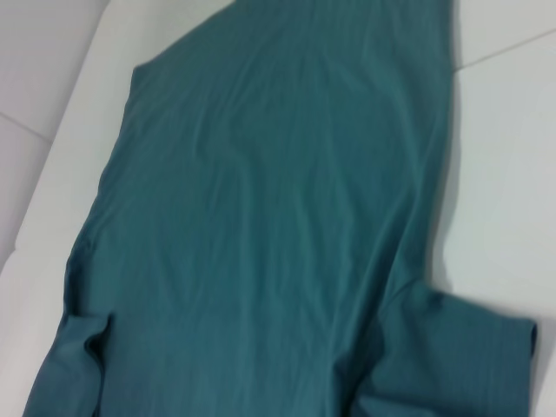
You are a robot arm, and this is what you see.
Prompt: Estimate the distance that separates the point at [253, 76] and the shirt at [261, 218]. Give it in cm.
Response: 20.0 centimeters

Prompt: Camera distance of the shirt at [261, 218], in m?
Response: 0.472 meters

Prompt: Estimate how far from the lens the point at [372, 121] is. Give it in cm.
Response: 42.9 centimeters

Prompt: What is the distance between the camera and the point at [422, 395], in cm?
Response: 29.7 centimeters

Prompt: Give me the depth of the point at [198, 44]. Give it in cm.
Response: 73.1 centimeters

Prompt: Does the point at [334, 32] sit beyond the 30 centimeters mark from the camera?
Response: Yes

